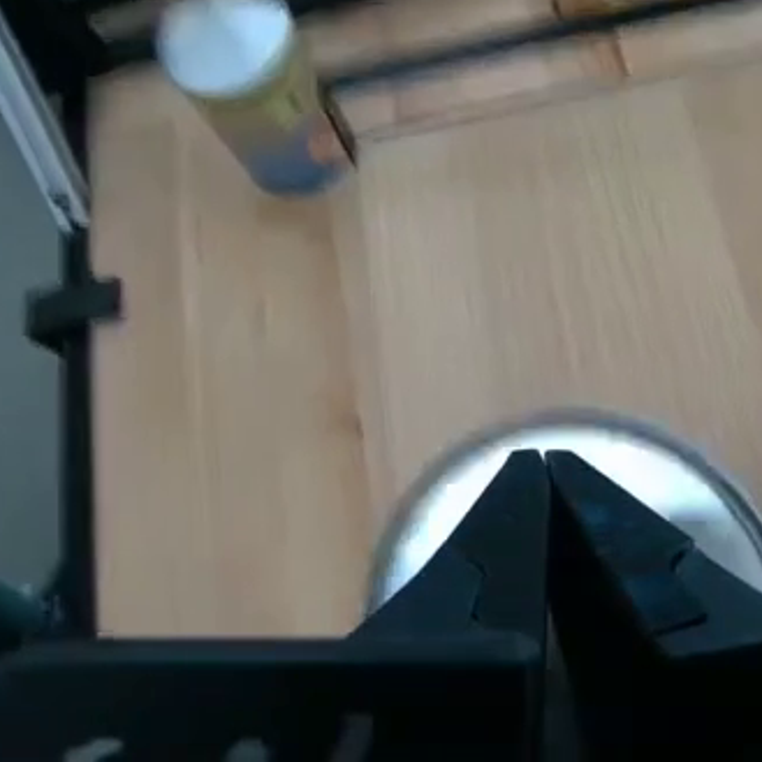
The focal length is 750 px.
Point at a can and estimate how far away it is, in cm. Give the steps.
Pixel: (230, 47)
Opposite edges: (205, 116), (308, 64)
Size in the image = √((308 - 205)² + (116 - 64)²) = 115 px
Physical size ≈ 5.7 cm
Depth = focal length · physical size / size in the image = 750 · 5.7 / 115 = 37.2 cm
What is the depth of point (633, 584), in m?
0.068
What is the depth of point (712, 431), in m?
0.218
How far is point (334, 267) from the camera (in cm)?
42.3
